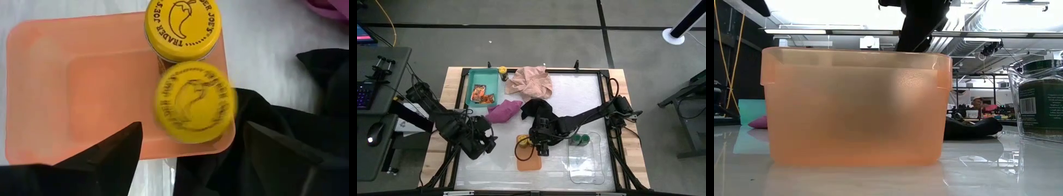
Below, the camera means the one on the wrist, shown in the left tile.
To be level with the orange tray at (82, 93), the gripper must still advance 10.7 centimeters.
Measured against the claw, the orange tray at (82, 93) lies left.
